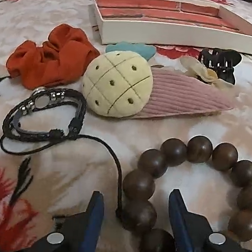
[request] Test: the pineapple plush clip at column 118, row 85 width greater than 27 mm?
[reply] yes
